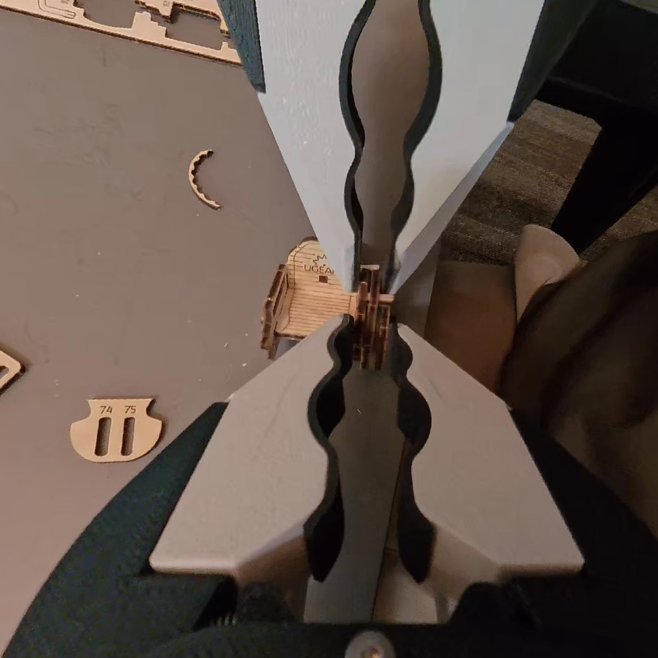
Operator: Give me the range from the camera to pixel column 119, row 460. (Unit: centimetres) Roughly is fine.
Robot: It's roughly 15 centimetres from the lens.
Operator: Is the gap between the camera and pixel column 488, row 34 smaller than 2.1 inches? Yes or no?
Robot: No
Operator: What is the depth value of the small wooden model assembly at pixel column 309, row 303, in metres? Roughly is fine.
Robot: It's roughly 0.16 metres from the lens.
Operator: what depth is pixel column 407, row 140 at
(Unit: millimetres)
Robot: Close to 122 millimetres.
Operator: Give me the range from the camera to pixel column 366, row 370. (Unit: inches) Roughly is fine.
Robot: Roughly 7 inches.
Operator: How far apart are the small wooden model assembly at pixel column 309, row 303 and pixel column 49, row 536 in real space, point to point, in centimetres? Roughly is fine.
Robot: Roughly 11 centimetres in a straight line.
